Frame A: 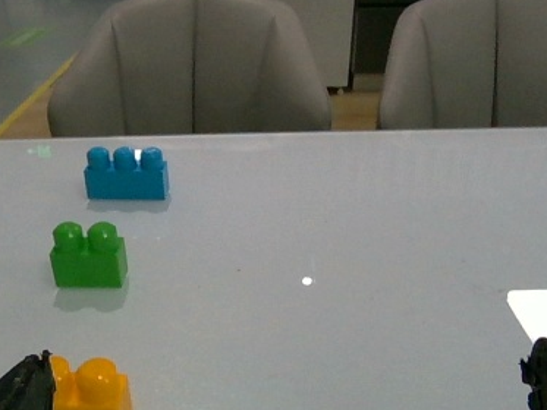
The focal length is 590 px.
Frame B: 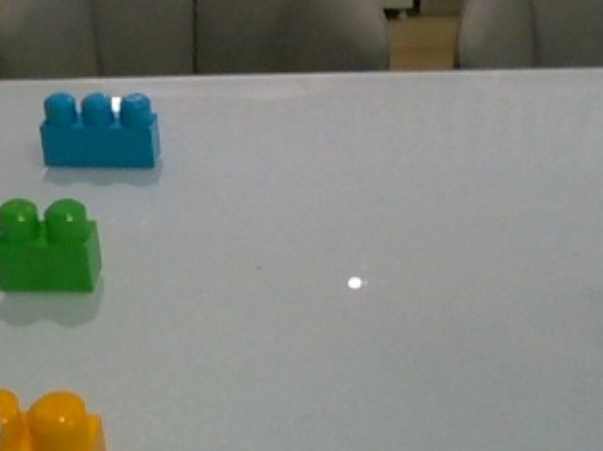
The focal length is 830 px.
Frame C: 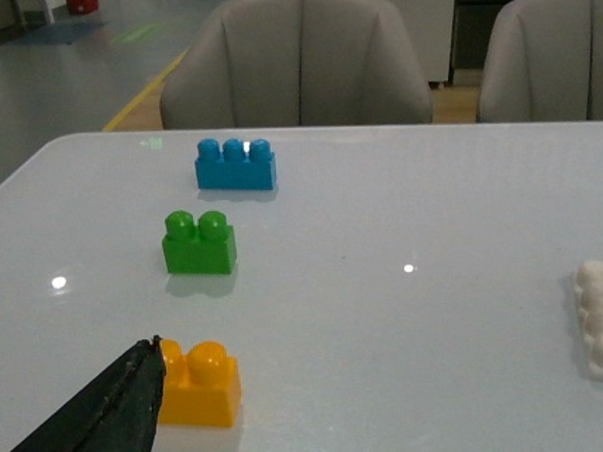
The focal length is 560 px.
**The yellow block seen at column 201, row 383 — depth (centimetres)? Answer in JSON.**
{"answer_cm": 38.1}

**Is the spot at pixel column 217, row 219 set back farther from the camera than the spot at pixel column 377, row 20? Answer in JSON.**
{"answer": false}

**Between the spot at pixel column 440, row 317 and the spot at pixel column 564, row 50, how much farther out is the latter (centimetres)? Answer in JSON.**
{"answer_cm": 48.9}

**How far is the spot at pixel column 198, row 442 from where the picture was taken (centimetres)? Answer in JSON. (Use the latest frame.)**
{"answer_cm": 38.8}

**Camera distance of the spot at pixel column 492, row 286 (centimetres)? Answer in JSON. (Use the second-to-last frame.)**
{"answer_cm": 55.8}

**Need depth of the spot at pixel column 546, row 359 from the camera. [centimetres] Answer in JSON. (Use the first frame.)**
{"answer_cm": 9.8}

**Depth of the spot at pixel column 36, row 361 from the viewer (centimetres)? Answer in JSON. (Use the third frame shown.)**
{"answer_cm": 47.2}

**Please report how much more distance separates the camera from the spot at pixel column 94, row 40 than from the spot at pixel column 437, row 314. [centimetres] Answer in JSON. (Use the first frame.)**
{"answer_cm": 47.6}

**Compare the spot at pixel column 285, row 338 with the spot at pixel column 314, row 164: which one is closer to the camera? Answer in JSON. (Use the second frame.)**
{"answer": "spot at pixel column 285, row 338"}

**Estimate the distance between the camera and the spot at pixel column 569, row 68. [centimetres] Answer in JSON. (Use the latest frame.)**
{"answer_cm": 98.1}

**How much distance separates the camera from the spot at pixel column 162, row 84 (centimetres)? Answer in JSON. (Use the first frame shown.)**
{"answer_cm": 102.9}

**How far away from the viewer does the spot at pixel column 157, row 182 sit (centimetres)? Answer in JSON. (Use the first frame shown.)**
{"answer_cm": 68.0}

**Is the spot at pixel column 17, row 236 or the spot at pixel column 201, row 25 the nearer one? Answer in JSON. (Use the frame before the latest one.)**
{"answer": "spot at pixel column 17, row 236"}

